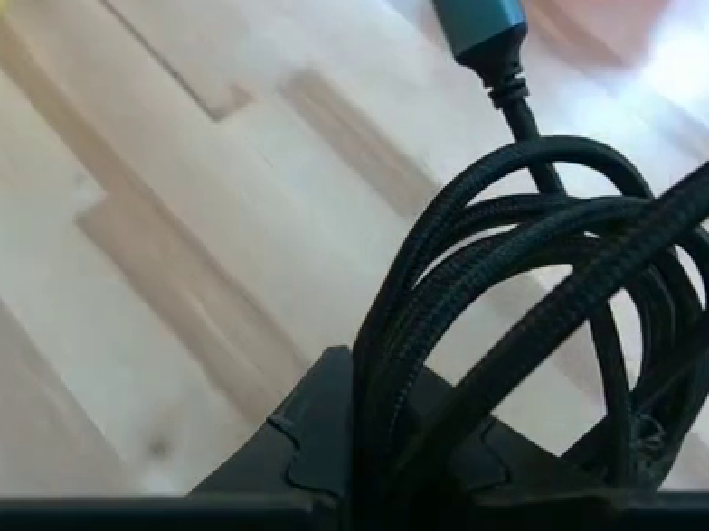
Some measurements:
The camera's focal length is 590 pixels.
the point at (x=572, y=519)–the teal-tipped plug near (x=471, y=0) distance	8.7 cm
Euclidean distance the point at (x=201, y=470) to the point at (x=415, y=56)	16.5 cm
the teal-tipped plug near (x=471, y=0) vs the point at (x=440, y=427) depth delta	3.0 cm
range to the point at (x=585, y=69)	23.6 cm
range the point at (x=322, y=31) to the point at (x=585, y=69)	10.3 cm
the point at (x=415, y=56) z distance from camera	22.7 cm
